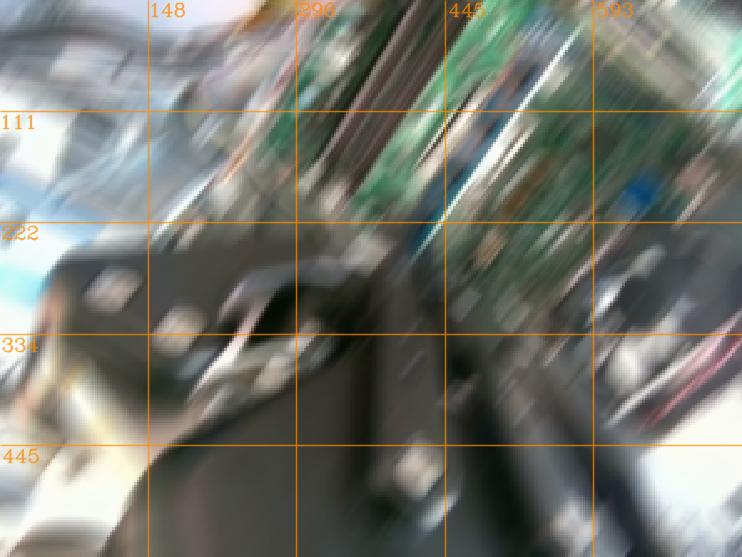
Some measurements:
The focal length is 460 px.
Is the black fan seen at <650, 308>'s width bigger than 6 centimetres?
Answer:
Yes.
